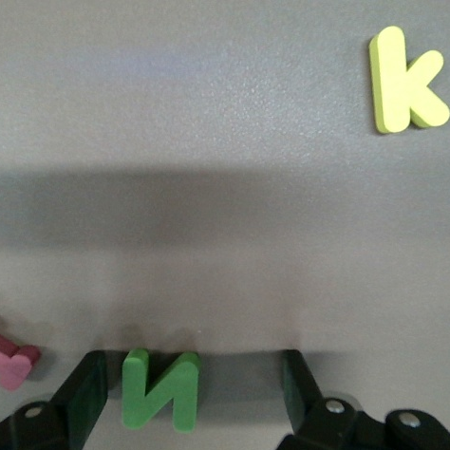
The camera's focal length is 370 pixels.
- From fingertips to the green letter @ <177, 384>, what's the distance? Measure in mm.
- Distance is 25 mm.
